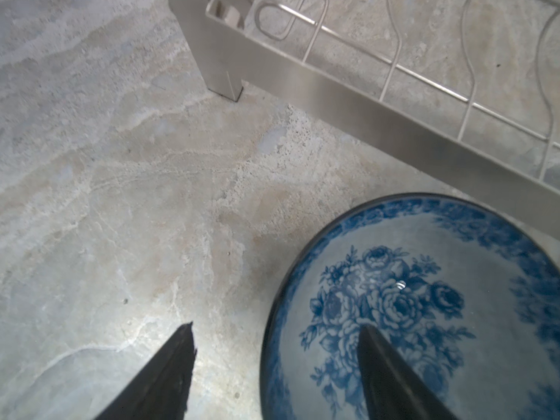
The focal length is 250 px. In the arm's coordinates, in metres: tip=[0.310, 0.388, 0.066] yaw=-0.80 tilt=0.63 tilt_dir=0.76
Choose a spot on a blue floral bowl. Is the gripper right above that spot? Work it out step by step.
Blue floral bowl: pixel (444, 299)
Where the gripper would land: (273, 337)
Gap right in the picture: about 0.090 m
Gap up in the picture: about 0.003 m
Picture right, in the arm's axes = (cos(yaw), sin(yaw)) = (cos(-0.80), sin(-0.80)) = (0.697, -0.717)
Picture up, in the arm's axes = (-sin(yaw), cos(yaw)) = (0.717, 0.697)
Move = gap right * picture right + gap up * picture up = 0.090 * (0.697, -0.717) + 0.003 * (0.717, 0.697) = (0.065, -0.062) m
Target = tip + move = (0.310, 0.388) + (0.065, -0.062) = (0.375, 0.326) m
Distance to move = sqrt(0.065^2 + (-0.062)^2) = 0.090 m
Lined up (within 0.02 m)? 0.090 >= 0.02, so no
